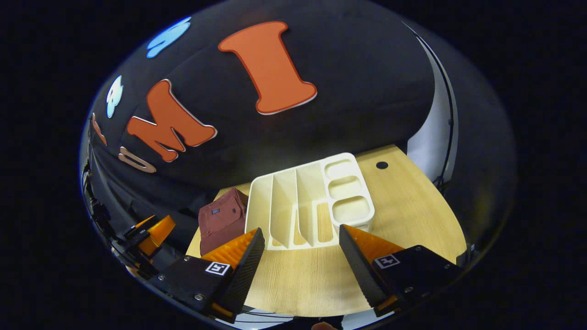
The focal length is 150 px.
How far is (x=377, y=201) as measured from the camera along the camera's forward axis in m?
0.408

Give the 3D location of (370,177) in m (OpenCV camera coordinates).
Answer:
(0.286, 0.036, 0.501)

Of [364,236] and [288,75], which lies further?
[288,75]

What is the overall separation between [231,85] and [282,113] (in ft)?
0.552

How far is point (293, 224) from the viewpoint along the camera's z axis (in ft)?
1.534

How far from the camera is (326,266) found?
297mm

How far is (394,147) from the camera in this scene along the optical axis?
0.561 m

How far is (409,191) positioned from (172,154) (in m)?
0.906

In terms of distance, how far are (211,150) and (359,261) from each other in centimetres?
55.7

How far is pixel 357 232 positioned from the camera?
0.384 ft

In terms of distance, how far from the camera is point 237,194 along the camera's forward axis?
57.1cm

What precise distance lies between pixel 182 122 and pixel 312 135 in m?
0.437

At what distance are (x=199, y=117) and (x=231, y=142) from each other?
0.152m

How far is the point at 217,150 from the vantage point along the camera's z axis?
1.583 ft

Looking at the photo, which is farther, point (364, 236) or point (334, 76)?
point (334, 76)

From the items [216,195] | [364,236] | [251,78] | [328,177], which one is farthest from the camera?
[216,195]

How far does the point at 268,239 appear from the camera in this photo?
44.0 cm

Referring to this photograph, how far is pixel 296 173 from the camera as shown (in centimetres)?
43.7

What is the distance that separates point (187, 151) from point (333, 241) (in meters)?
0.620

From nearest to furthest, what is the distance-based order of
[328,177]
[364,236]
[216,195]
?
[364,236] → [328,177] → [216,195]

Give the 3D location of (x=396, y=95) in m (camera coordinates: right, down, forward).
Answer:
(0.316, -0.259, 0.322)

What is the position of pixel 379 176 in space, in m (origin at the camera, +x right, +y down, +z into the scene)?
(0.317, 0.032, 0.486)
